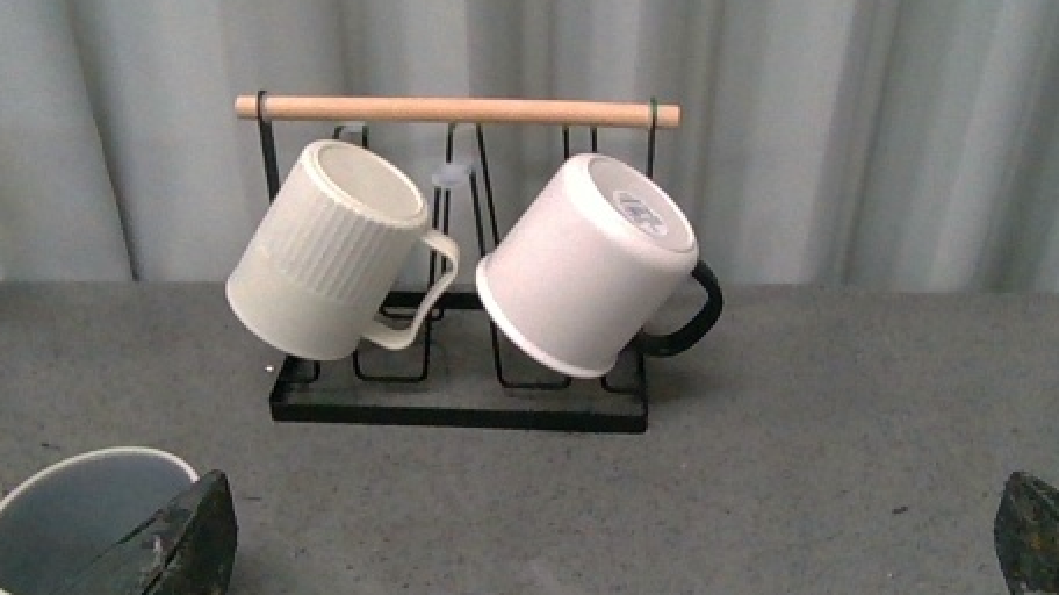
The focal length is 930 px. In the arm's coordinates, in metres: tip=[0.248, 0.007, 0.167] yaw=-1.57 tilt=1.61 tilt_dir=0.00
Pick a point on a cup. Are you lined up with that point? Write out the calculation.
Cup: at (337, 235)
Where the gripper would land if lowered straight down: below the picture
Error right in the picture ≈ -0.106 m
Error up in the picture ≈ 0.350 m
Picture right, in the arm's axes = (cos(yaw), sin(yaw)) = (cos(-1.57), sin(-1.57)) = (0.001, -1.000)
Picture up, in the arm's axes = (-sin(yaw), cos(yaw)) = (1.000, 0.001)
Move = error right × picture right + error up × picture up = -0.106 × (0.001, -1.000) + 0.350 × (1.000, 0.001) = (0.350, 0.106) m
Goal = tip + move = (0.248, 0.007) + (0.350, 0.106) = (0.598, 0.113) m
Distance to move = √(0.350² + 0.106²) = 0.366 m
Lined up (within 0.02 m)? 0.366 ≥ 0.02, so no
